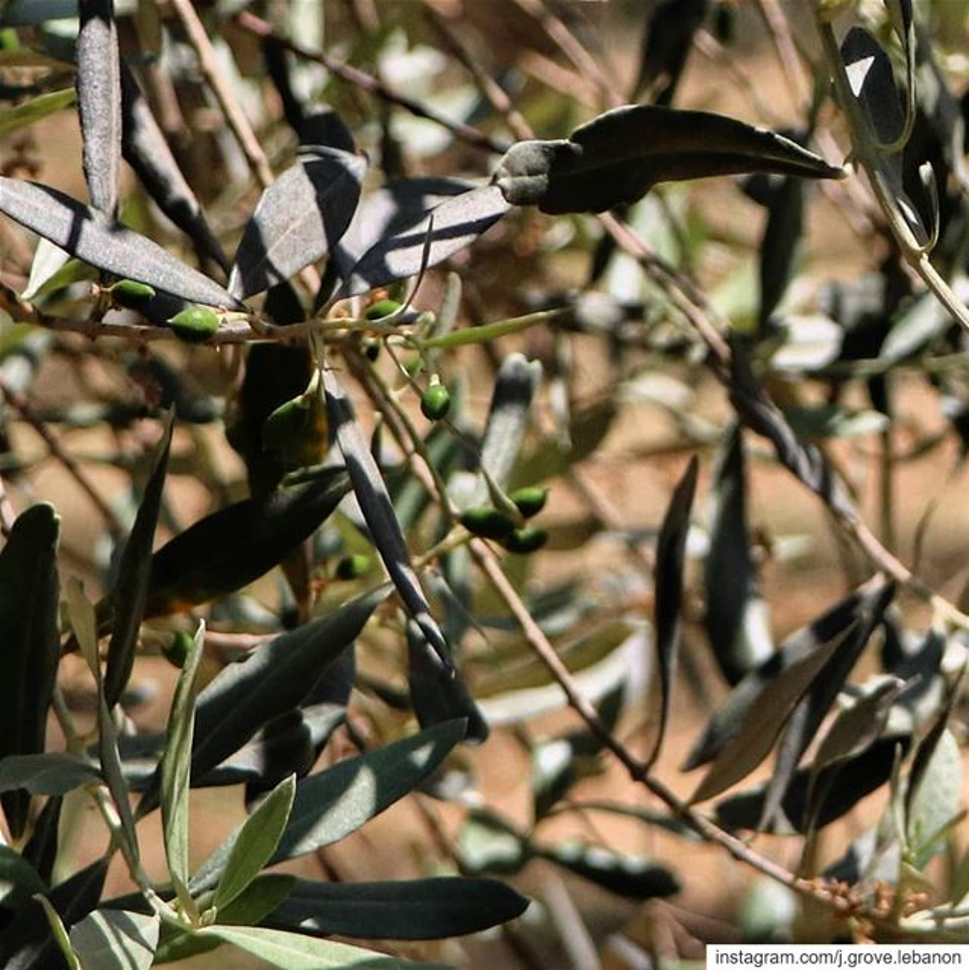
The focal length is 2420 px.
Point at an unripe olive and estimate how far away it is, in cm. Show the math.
Position in the image: (296, 432)
Opposite edges: (284, 469), (313, 391)
Size in pixels = √((313 − 284)² + (469 − 391)²) = 83 px
Real size ≈ 1.4 cm
Depth = focal length × real size ÷ size in pixels = 2420 × 1.4 ÷ 83 = 40.8 cm
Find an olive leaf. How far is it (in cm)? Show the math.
Position in the image: (643, 159)
Opposite edges: (495, 175), (837, 168)
Size in pixels = √((837 − 495)² + (175 − 168)²) = 342 px
Real size ≈ 5.7 cm
Depth = focal length × real size ÷ size in pixels = 2420 × 5.7 ÷ 342 = 40.3 cm
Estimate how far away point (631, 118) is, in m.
0.40
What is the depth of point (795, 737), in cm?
47.8
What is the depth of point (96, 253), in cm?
38.4
